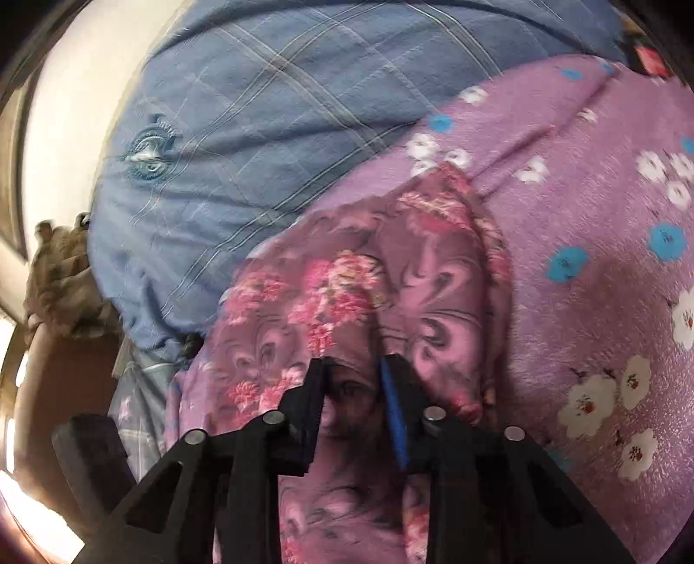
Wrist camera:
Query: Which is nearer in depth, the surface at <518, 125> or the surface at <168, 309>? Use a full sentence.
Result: Out of the surface at <518, 125> and the surface at <168, 309>, closest to the camera is the surface at <518, 125>.
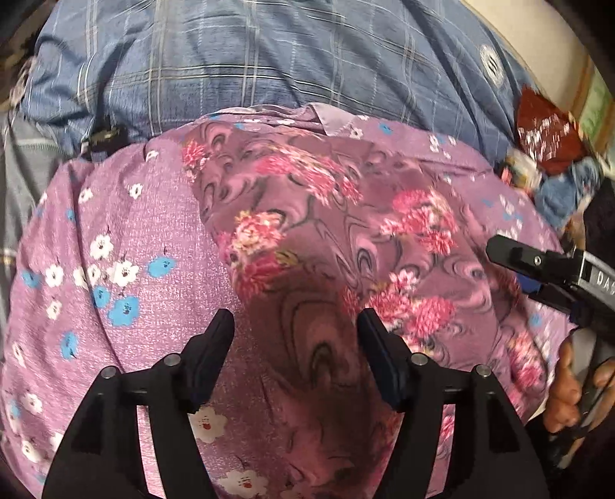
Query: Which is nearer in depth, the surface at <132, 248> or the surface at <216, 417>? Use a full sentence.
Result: Out of the surface at <132, 248> and the surface at <216, 417>, closest to the camera is the surface at <216, 417>.
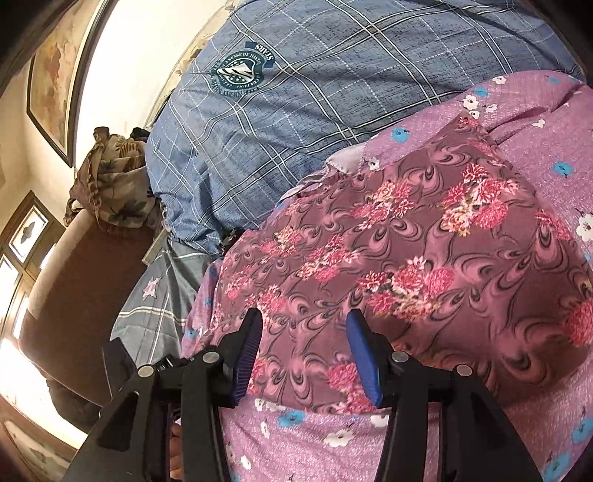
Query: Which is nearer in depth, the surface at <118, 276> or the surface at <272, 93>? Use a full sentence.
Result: Out of the surface at <118, 276> and the surface at <272, 93>, closest to the camera is the surface at <272, 93>.
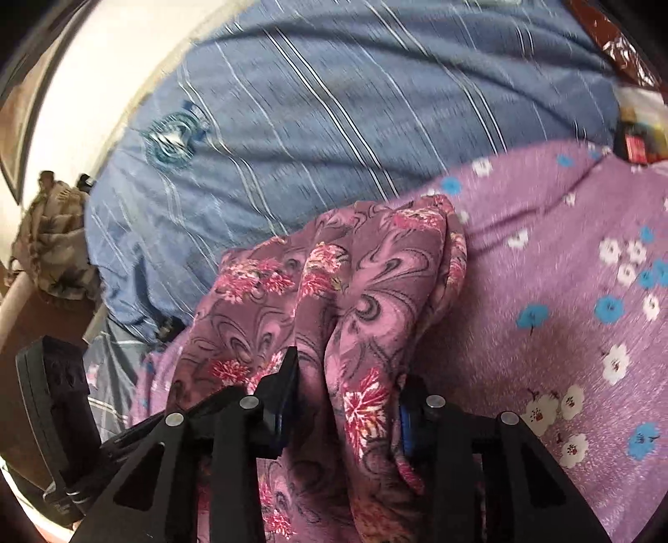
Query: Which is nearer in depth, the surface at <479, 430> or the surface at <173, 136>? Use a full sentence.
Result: Out of the surface at <479, 430> and the surface at <173, 136>, closest to the camera is the surface at <479, 430>.
